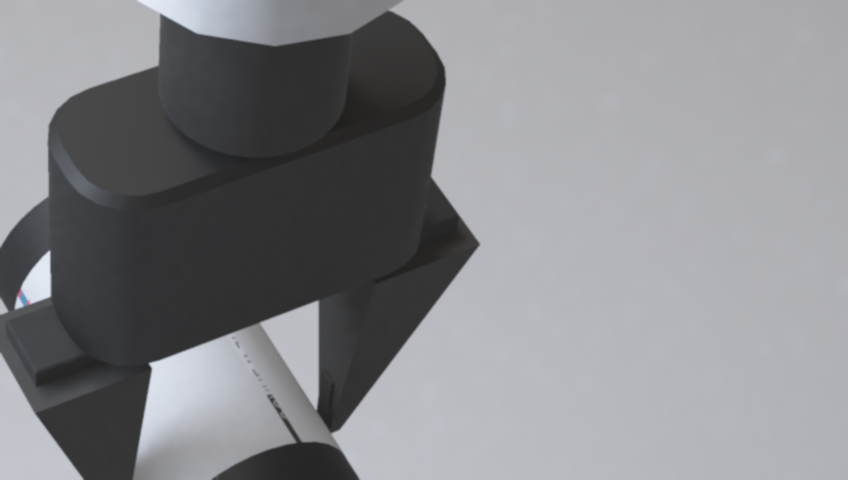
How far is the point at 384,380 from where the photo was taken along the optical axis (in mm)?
1159

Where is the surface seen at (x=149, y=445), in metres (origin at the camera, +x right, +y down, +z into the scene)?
(-0.071, 0.053, 0.636)

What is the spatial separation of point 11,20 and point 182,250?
0.971 metres

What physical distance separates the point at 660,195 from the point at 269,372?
685 millimetres

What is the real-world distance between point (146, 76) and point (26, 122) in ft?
2.762

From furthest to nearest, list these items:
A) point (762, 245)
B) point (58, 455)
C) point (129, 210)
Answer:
point (762, 245), point (58, 455), point (129, 210)

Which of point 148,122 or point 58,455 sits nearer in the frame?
point 148,122

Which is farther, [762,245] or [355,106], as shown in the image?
[762,245]

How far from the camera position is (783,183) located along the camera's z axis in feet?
4.344

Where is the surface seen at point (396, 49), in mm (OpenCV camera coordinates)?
(-6, -44, 561)

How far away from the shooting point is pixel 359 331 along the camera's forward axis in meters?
0.621

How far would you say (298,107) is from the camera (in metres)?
0.522

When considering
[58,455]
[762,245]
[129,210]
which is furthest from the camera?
[762,245]

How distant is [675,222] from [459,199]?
0.116m

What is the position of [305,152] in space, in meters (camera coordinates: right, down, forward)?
(-0.026, -0.019, 0.540)

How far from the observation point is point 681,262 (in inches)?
49.34

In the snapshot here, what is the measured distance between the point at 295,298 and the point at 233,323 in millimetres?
16

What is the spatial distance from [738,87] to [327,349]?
0.809 metres

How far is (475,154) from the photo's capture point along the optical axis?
1.347 metres

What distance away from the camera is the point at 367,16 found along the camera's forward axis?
49.0 cm

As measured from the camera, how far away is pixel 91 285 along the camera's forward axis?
547 mm

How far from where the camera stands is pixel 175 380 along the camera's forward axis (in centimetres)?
64.0
